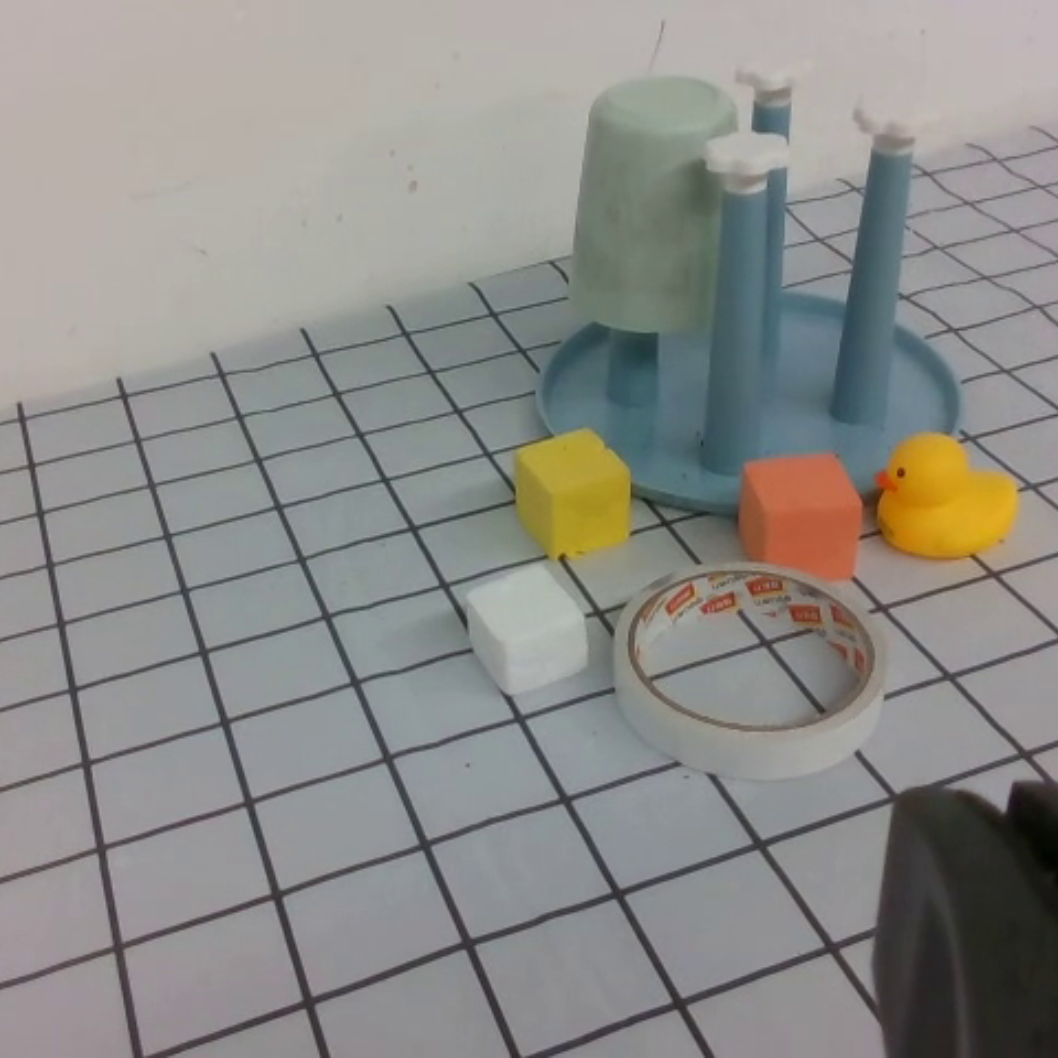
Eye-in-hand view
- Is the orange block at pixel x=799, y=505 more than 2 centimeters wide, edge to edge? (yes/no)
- Yes
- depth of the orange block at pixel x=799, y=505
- It's about 45.6 centimeters away.
